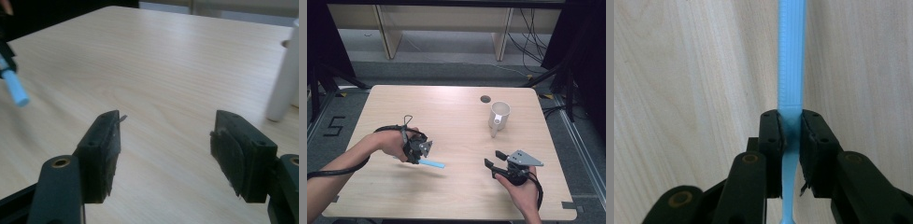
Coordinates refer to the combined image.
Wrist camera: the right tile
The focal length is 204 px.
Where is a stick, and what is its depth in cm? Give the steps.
Pixel: (790, 84)
Endpoints: (777, 111), (801, 112)
Apparent span = √((801 − 777)² + (112 − 111)²) = 24 px
Physical span ≈ 1.0 cm
Depth = focal length × physical span / apparent span = 204 × 1.0 / 24 = 8.5 cm
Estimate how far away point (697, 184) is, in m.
0.168
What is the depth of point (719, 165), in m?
0.164
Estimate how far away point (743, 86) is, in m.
0.150
